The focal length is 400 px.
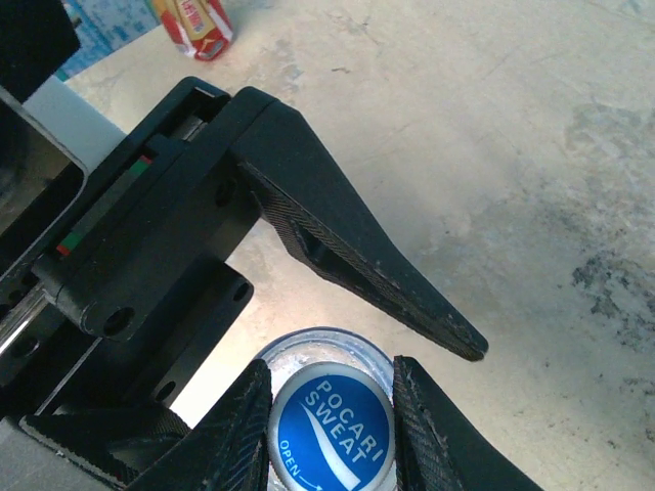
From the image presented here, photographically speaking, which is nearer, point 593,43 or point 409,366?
point 409,366

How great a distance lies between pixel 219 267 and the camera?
13.2cm

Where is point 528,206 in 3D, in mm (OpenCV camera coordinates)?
(179, -33, 356)

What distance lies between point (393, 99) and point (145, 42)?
0.366 m

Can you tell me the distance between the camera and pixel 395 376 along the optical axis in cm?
8.6

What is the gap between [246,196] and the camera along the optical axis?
0.113m

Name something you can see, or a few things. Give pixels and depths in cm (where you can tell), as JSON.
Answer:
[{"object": "clear bottle", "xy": [328, 350]}, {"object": "blue cap", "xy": [333, 435], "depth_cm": 8.6}]

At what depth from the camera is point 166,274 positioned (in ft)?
0.325

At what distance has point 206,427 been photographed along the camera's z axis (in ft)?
0.208

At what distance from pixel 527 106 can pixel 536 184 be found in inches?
3.62

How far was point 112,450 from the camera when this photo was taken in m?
0.086

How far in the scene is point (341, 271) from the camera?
0.403 feet

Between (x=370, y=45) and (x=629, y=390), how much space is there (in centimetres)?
42.3

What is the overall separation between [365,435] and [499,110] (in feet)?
1.308

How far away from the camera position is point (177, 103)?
4.09 inches

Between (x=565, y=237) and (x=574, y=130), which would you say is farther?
(x=574, y=130)

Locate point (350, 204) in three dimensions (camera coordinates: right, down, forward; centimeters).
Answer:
(0.5, -0.9, 9.5)

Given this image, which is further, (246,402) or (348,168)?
(348,168)
